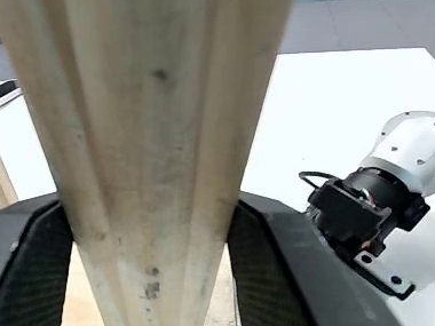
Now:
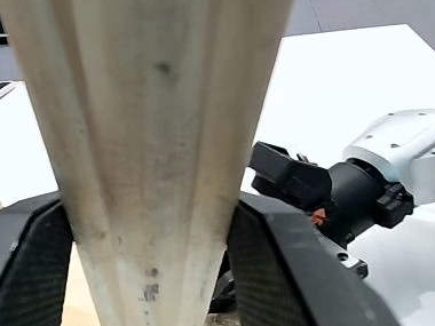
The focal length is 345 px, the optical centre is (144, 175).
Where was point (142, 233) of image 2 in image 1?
moved
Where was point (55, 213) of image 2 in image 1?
on the gripper
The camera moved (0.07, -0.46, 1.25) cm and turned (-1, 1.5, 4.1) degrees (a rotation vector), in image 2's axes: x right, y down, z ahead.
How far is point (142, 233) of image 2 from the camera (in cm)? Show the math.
In image 1: it moved, so can't triangulate
Depth ~ 8.4 cm
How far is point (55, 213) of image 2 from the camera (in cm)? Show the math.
In image 1: it moves with the camera, so can't triangulate
Depth ~ 8.2 cm
